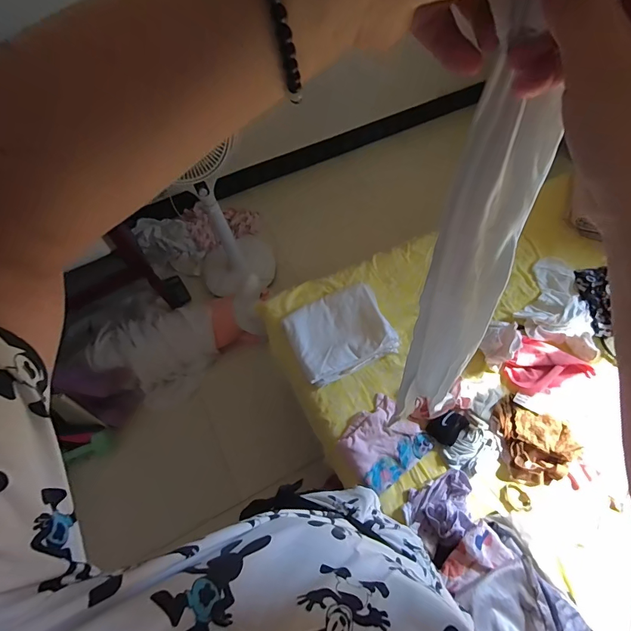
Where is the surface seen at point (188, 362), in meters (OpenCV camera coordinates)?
(-0.512, 0.203, 1.536)

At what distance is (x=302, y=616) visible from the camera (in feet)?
0.639

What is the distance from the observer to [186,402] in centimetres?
149.6

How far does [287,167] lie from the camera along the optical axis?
6.657 feet

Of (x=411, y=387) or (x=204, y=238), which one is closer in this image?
(x=411, y=387)

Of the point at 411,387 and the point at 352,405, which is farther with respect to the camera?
the point at 352,405

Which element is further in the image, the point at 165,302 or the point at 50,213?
the point at 165,302

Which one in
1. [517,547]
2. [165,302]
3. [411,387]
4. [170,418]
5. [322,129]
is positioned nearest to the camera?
[411,387]

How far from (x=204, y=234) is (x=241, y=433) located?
0.967 meters

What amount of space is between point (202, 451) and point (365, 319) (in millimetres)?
896

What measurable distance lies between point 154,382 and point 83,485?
1.341 ft

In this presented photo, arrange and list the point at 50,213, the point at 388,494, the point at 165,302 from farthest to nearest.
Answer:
the point at 165,302 → the point at 388,494 → the point at 50,213

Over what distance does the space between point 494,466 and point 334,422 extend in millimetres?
416

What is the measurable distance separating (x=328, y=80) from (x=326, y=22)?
1.984 m

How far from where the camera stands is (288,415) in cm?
147.7

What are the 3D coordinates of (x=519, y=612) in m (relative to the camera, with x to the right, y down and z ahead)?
(0.378, 0.554, 0.606)

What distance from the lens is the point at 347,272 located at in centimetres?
113.1

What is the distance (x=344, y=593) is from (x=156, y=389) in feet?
4.680

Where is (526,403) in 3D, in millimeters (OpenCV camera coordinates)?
(560, 237, 896)

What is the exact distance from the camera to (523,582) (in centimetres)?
63.0

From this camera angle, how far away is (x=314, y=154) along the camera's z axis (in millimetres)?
1997

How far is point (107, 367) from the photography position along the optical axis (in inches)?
57.57

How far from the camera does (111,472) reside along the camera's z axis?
1362mm
